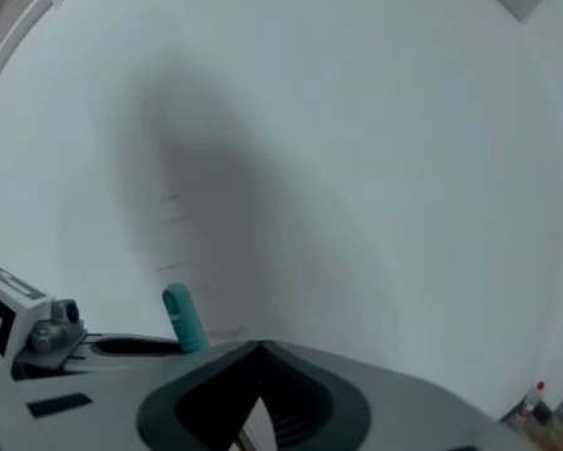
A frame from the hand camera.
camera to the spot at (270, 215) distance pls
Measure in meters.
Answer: About 0.236 meters
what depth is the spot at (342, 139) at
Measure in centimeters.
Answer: About 22.9 centimeters
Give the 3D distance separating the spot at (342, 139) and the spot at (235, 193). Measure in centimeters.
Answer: About 15.1 centimeters
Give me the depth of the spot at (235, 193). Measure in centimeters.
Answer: About 23.4 centimeters
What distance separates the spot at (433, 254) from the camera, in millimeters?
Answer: About 238 millimeters
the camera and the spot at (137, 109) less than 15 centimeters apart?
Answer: No
